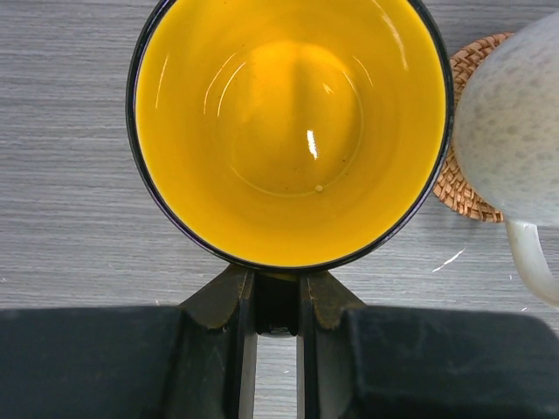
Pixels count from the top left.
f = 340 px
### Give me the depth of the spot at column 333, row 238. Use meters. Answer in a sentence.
I'd estimate 0.108 metres.

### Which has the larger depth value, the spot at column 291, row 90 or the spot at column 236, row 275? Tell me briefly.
Farther: the spot at column 291, row 90

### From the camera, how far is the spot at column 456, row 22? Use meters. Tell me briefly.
Depth: 0.191 metres.

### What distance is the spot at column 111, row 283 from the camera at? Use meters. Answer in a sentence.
The camera is 0.217 metres from the spot at column 111, row 283.

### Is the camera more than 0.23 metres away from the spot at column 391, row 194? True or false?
False.

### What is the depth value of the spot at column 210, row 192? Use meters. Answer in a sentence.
Its depth is about 0.120 metres.

